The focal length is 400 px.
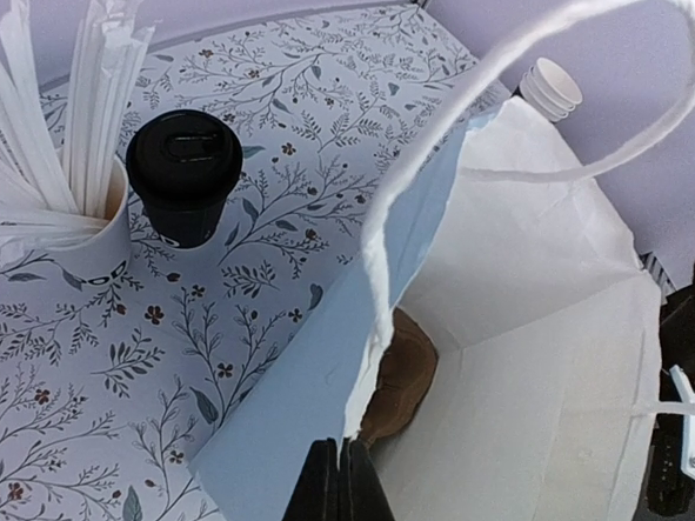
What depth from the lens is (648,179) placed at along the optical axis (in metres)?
0.60

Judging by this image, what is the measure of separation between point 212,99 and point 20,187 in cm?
28.9

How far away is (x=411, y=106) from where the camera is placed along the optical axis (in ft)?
1.81

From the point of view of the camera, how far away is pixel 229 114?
43.5 cm

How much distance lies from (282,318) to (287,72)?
336 millimetres

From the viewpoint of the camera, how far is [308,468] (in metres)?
0.08

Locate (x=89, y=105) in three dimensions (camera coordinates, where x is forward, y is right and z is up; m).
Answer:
(0.194, -0.155, 0.093)

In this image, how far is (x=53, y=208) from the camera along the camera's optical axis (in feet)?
0.74

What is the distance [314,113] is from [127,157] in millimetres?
279

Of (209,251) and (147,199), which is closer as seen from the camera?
(147,199)

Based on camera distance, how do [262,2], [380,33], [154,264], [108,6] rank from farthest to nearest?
[380,33] → [262,2] → [154,264] → [108,6]

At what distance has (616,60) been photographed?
538 mm

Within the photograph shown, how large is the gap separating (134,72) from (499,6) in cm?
73.5

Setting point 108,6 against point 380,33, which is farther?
point 380,33

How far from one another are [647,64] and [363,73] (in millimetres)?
499

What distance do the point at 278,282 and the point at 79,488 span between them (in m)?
0.26

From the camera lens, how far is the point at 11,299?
0.898 feet

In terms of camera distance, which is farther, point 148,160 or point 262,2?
point 262,2

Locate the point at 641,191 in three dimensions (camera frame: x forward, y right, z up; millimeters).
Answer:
(626, 570, 131)

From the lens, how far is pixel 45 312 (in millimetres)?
284

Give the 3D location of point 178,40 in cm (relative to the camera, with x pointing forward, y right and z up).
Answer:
(45.9, -23.1, 30.1)

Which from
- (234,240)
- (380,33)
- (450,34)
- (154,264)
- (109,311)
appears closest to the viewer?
(109,311)

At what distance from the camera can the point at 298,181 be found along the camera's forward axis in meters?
0.43
